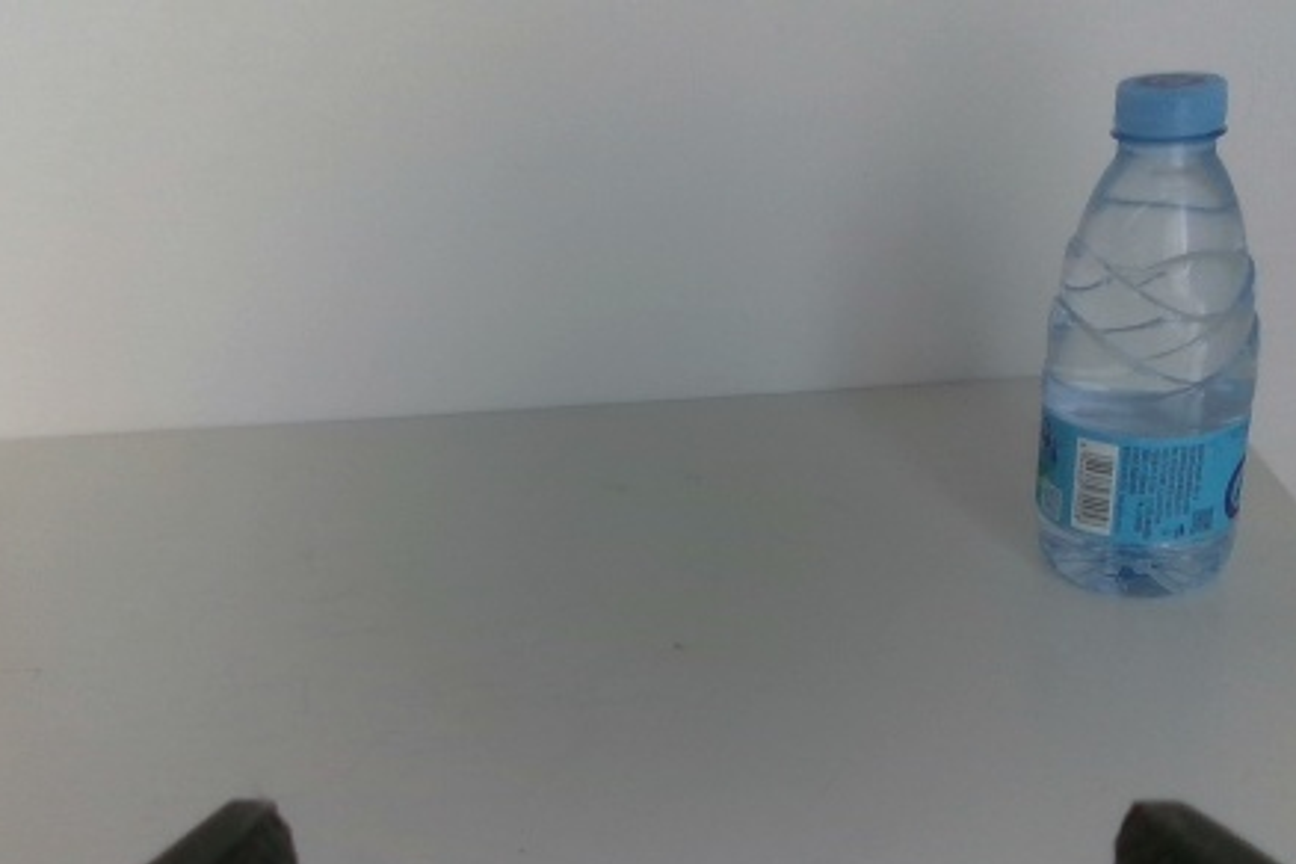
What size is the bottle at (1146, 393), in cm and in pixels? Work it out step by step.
Physical size ≈ 16.2 cm
Edge pixels: (1127, 591), (1178, 76)
Size in the image = √((1178 - 1127)² + (591 - 76)²) = 518 px
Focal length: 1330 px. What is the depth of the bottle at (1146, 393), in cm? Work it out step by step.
Depth = focal length × physical size / size in the image = 1330 × 16.2 / 518 = 41.6 cm
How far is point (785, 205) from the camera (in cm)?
60.0
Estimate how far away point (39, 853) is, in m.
0.384
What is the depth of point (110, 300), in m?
0.632
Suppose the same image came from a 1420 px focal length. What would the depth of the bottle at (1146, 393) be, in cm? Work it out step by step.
Depth = focal length × physical size / size in the image = 1420 × 16.2 / 518 = 44.4 cm
